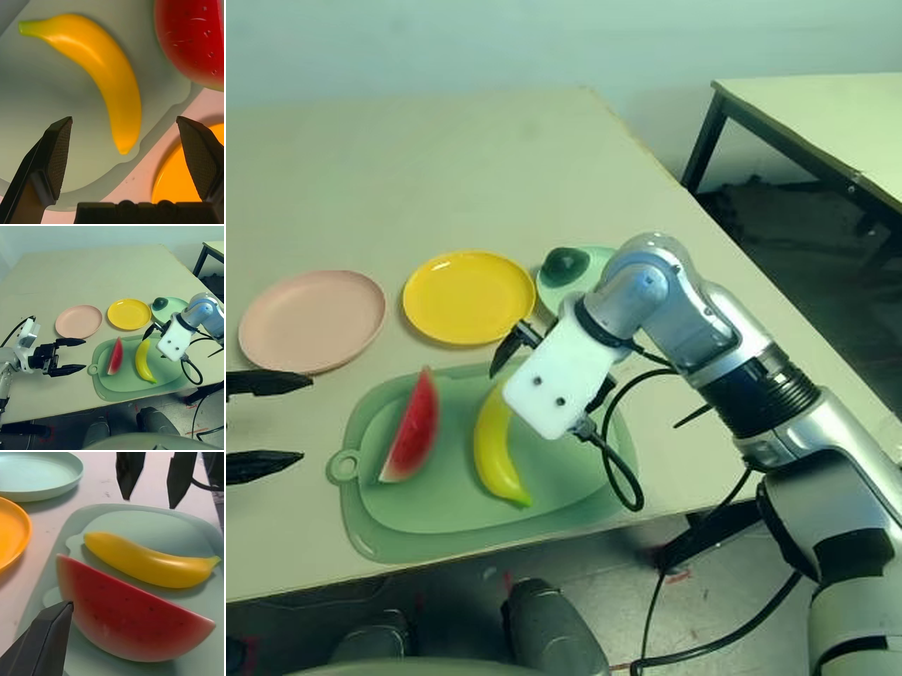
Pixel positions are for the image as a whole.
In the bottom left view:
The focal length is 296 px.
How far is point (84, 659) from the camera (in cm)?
24.5
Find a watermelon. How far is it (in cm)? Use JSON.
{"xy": [131, 618], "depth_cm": 22.1}
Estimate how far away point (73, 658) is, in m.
0.244
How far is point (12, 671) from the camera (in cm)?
8.2
